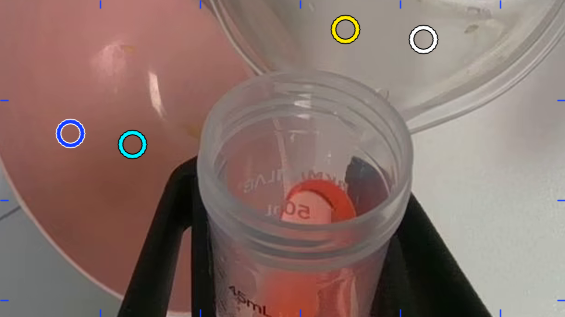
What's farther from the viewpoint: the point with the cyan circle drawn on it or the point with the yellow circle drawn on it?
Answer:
The point with the cyan circle drawn on it.
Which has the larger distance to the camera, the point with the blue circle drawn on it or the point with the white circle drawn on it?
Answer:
The point with the blue circle drawn on it.
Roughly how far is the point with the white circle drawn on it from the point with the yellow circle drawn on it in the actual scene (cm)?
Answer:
Around 3.1 centimeters.
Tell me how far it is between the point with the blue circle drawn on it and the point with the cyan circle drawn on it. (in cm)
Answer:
Around 2.9 centimeters.
